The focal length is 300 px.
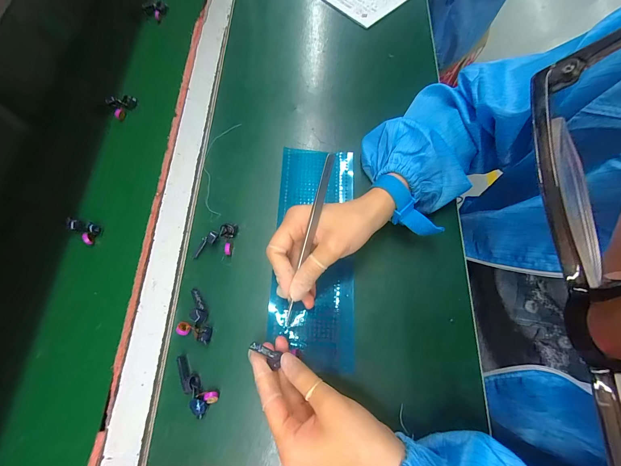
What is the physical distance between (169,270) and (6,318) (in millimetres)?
593

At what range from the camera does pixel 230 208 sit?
333 mm

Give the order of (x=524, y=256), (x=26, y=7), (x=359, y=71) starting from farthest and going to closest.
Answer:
(x=26, y=7) → (x=359, y=71) → (x=524, y=256)

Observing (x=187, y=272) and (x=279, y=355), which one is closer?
(x=279, y=355)

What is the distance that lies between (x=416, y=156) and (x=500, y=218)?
4.35 inches

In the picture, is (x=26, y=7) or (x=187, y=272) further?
(x=26, y=7)

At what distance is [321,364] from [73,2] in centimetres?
137.3

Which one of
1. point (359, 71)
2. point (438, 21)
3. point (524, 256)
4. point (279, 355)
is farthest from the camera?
point (438, 21)

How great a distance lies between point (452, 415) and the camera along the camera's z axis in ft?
0.854

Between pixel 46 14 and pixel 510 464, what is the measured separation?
5.097ft

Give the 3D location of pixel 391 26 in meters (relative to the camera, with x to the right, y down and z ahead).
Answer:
(0.117, -0.296, 0.425)

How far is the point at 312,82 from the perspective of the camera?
0.399m

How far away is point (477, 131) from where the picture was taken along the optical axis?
0.996 ft

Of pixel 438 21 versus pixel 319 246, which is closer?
pixel 319 246

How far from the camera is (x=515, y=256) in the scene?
29.1 cm

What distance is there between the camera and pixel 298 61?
0.417 meters

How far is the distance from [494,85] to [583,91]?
0.257ft

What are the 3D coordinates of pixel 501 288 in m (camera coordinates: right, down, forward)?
(0.205, 0.060, 0.317)

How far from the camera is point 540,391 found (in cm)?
25.3

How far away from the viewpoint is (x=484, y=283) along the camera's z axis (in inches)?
15.80

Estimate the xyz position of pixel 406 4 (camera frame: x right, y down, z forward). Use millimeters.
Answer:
(144, -342, 442)

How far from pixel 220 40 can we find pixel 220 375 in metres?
0.442

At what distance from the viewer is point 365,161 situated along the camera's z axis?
0.339m
